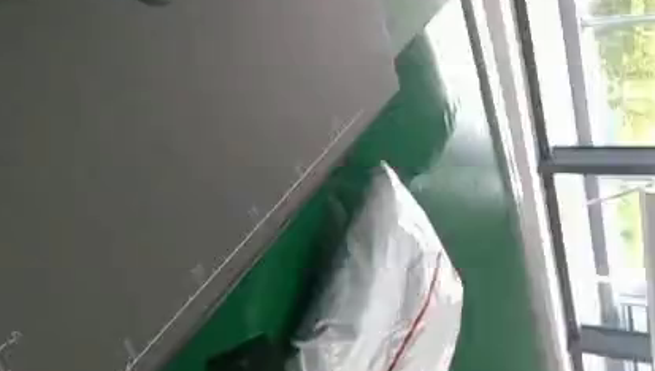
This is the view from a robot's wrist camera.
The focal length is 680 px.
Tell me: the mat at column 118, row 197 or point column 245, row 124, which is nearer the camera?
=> The mat at column 118, row 197
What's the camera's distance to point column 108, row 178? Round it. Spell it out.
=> Twenty-nine centimetres
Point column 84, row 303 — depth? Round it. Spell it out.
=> Twenty-eight centimetres
